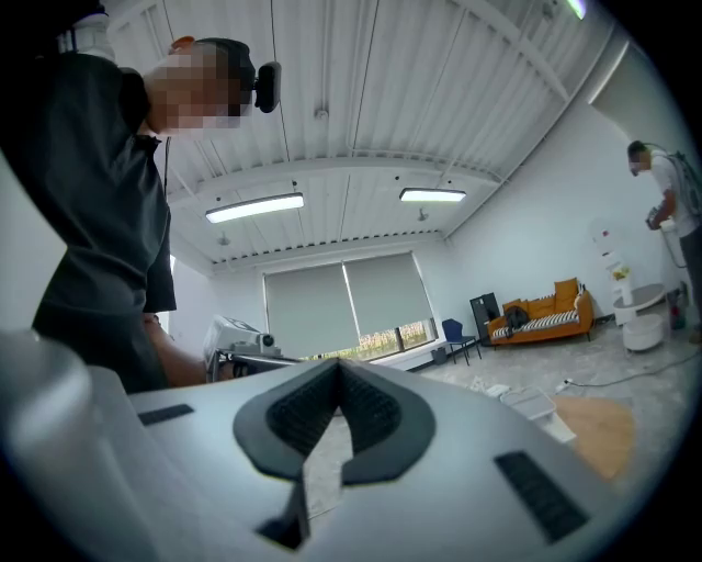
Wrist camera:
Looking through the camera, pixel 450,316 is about 349cm away.
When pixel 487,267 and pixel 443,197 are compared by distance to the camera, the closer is pixel 443,197.
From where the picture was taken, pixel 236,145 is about 120cm away.
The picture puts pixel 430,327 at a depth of 354cm.
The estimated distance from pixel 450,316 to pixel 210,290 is 544cm.
